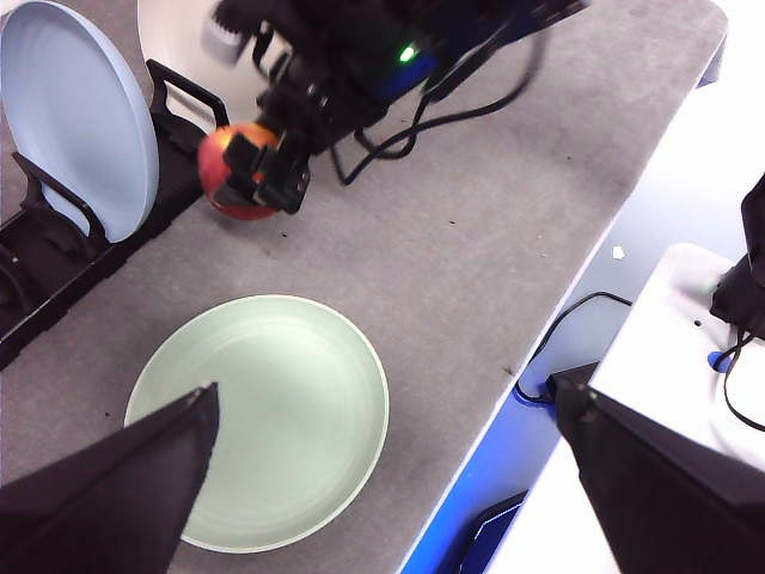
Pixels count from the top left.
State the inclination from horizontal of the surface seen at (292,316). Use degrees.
Approx. 32°.

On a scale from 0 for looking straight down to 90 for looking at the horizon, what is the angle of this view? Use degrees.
Approx. 31°.

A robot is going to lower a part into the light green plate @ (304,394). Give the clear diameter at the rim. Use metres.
Approx. 0.19 m.

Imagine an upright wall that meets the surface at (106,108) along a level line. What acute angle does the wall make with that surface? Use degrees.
Approx. 27°.

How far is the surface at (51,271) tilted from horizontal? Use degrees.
Approx. 6°.

